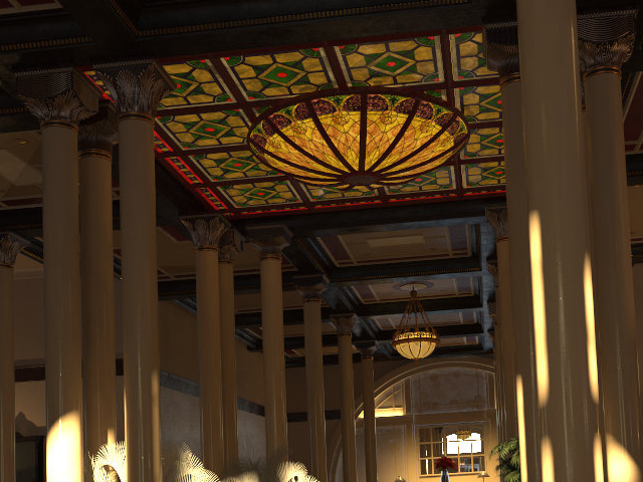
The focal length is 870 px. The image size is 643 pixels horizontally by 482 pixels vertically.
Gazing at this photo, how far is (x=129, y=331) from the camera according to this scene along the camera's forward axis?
9.04m

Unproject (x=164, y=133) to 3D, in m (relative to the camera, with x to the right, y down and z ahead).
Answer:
(-2.02, -1.33, 12.11)

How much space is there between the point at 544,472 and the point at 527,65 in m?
2.40

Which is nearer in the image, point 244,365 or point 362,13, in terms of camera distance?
point 362,13

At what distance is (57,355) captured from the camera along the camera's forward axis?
911 cm

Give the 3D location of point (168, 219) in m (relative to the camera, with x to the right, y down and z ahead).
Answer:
(-2.42, -0.29, 14.62)

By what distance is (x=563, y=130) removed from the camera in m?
5.19

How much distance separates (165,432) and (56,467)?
10947 millimetres

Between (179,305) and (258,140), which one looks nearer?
(258,140)

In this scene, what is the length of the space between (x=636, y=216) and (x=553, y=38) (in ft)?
38.6

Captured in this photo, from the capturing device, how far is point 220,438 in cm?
1354

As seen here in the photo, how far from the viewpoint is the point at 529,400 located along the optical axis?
8088 mm

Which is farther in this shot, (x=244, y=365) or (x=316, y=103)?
(x=244, y=365)

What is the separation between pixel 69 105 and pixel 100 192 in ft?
3.43

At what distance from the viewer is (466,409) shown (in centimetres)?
2943

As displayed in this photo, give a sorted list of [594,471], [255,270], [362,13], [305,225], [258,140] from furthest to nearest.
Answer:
[255,270] → [305,225] → [258,140] → [362,13] → [594,471]

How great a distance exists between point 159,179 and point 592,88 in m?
6.69

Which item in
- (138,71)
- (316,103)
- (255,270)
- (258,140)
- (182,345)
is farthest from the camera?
(182,345)

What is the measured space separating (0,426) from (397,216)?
7.23m

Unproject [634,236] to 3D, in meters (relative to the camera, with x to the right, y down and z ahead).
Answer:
(6.26, -0.14, 17.43)

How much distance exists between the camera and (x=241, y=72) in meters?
10.6

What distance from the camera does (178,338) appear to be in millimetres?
21109

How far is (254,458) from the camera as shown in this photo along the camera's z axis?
26.4 m
